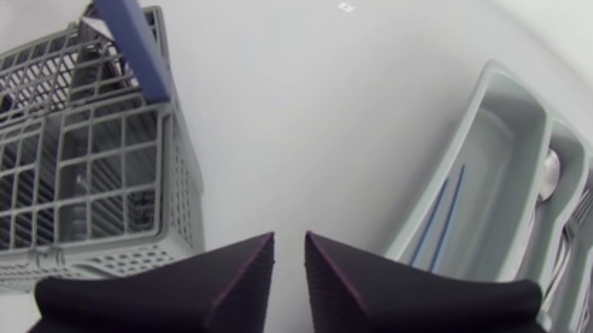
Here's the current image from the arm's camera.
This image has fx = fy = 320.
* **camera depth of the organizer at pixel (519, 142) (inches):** 11.1
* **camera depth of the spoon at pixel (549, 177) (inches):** 10.2
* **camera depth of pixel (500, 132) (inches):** 11.9
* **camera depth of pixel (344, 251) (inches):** 3.3
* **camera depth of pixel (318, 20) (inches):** 13.9
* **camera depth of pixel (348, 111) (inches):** 11.6
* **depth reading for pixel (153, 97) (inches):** 5.8
